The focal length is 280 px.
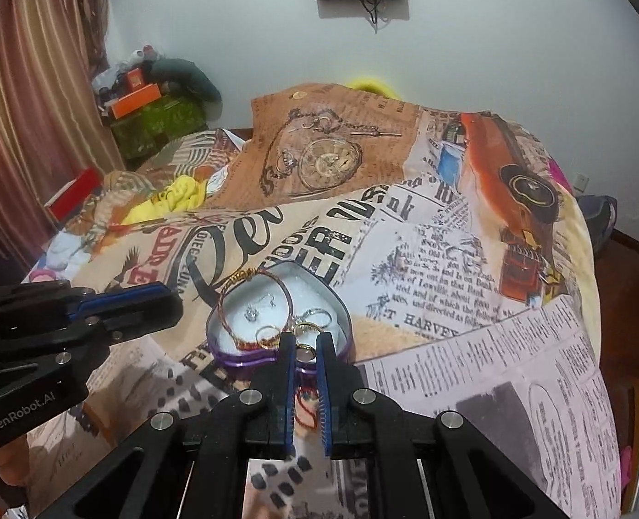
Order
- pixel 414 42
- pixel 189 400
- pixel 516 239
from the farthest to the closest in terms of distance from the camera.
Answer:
pixel 414 42 > pixel 516 239 > pixel 189 400

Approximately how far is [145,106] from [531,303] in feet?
5.462

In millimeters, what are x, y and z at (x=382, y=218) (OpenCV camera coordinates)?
(72, -47, 319)

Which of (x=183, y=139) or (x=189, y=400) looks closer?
(x=189, y=400)

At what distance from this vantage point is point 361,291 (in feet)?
0.806

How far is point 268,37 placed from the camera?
1096 millimetres

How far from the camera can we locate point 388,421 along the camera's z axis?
0.067m

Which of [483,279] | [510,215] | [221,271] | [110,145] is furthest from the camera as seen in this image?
[110,145]

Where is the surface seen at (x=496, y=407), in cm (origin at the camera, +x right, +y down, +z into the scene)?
(12.8, 10.2, 15.2)

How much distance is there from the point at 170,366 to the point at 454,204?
38.5 cm

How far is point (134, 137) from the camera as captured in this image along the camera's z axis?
1.267 metres

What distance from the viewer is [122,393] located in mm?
153

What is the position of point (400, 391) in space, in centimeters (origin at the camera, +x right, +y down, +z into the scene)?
(5.7, 9.0, 17.3)

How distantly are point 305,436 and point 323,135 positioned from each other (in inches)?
21.18

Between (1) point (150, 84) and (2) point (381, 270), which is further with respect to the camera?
(1) point (150, 84)

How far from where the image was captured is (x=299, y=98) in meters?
0.568

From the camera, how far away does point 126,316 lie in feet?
0.343

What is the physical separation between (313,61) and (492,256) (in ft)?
4.365

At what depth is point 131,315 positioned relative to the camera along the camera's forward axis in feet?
0.348

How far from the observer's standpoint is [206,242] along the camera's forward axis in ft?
1.010

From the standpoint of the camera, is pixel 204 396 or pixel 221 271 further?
pixel 221 271

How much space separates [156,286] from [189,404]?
0.094 m

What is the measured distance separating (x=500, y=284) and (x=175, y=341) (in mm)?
305
